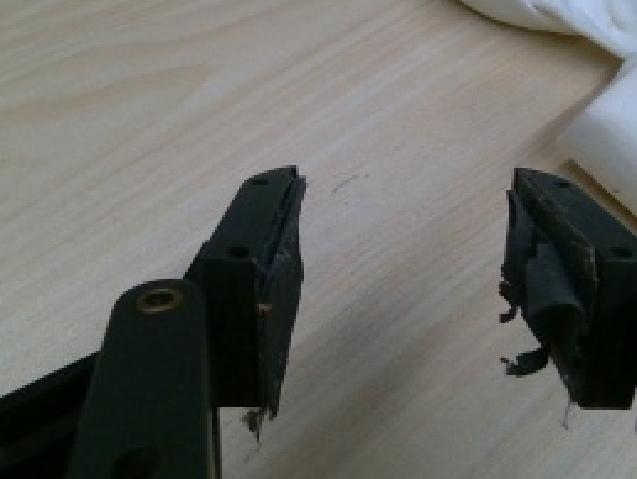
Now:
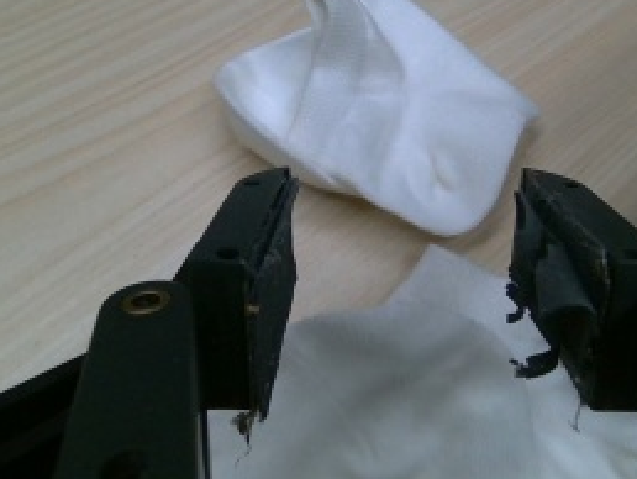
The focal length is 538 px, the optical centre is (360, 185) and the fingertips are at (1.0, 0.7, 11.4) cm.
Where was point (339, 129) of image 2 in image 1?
out of view
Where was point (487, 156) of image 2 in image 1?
out of view
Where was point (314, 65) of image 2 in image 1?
out of view
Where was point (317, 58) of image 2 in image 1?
out of view
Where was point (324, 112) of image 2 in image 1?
out of view
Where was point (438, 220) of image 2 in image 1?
[622, 46]
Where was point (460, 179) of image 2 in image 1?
[635, 19]
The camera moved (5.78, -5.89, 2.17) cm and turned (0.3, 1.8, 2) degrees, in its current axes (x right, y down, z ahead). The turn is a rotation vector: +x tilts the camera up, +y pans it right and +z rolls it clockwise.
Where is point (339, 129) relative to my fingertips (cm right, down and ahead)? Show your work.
Same point in image 1: out of view, so can't triangulate
Depth by eye ≈ 16.5 cm
Right of the camera = (x - centre x) * depth / focal length = (339 - 360) * 16.5 / 538 = -0.6 cm
Down from the camera = (y - centre y) * depth / focal length = (129 - 185) * 16.5 / 538 = -1.7 cm
Offset = (right, down, depth) - fingertips = (-0.6, -1.7, 16.5) - (1.0, 0.7, 11.4) = (-1.6, -2.4, 5.1) cm
Between the fingers? no
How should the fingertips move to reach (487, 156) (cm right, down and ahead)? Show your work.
Same point in image 1: out of view, so can't triangulate
Depth by eye ≈ 16.9 cm
Right of the camera = (x - centre x) * depth / focal length = (487 - 360) * 16.9 / 538 = 4.0 cm
Down from the camera = (y - centre y) * depth / focal length = (156 - 185) * 16.9 / 538 = -0.9 cm
Offset = (right, down, depth) - fingertips = (4.0, -0.9, 16.9) - (1.0, 0.7, 11.4) = (3.0, -1.6, 5.5) cm
Between the fingers? no
